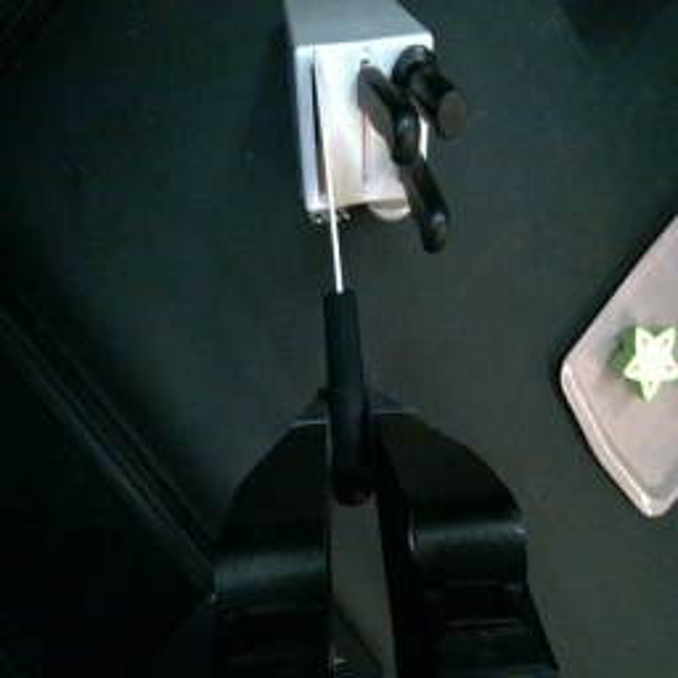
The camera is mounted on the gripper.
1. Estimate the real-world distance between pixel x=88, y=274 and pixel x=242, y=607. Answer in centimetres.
33.1 cm
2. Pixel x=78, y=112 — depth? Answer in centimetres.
32.1 cm
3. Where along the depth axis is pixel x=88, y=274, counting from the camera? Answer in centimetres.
33.3 cm
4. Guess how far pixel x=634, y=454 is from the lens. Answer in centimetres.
36.9 cm
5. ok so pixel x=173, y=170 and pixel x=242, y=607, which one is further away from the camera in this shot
pixel x=173, y=170
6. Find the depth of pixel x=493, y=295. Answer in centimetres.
35.2 cm
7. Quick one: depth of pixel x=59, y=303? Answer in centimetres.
33.3 cm
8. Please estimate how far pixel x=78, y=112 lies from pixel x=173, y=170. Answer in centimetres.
7.9 cm
